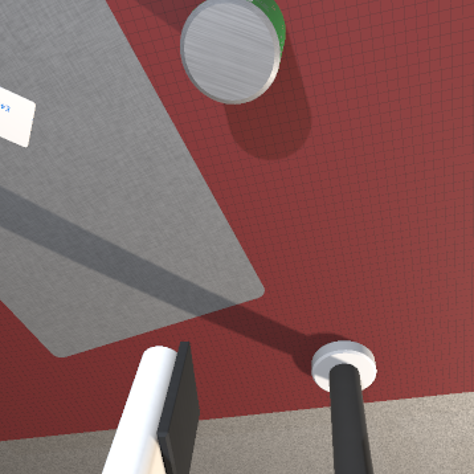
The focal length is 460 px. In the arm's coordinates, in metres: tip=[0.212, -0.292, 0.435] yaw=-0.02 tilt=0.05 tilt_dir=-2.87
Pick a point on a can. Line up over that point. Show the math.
Can: at (233, 44)
Going straight down, the gripper lands at: (324, 46)
Offset right in the image ≈ -0.069 m
Offset up in the image ≈ 0.020 m
Image right, in the arm's axes = (cos(yaw), sin(yaw)) = (cos(-0.02), sin(-0.02)) = (1.000, -0.020)
Image up, in the arm's axes = (-sin(yaw), cos(yaw)) = (0.020, 1.000)
Move = offset right × image right + offset up × image up = -0.069 × (1.000, -0.020) + 0.020 × (0.020, 1.000) = (-0.069, 0.021) m
New position = tip + move = (0.212, -0.292) + (-0.069, 0.021) = (0.143, -0.271) m
Distance to move = √((-0.069)² + 0.021²) = 0.072 m
Lined up to begin with (within 0.02 m)? 0.072 ≥ 0.02, so no
